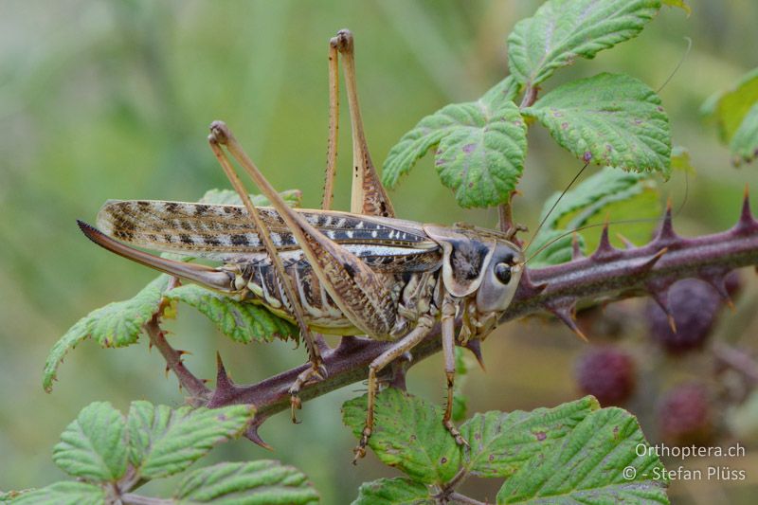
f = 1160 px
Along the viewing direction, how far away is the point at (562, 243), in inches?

6 in.

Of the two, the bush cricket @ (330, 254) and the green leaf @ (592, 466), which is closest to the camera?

Closer: the green leaf

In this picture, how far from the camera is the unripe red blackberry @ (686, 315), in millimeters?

Maybe 174 mm.

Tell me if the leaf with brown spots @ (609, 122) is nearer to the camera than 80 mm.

no

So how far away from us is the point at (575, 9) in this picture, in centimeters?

Depth: 14 cm.

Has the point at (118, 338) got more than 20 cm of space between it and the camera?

no

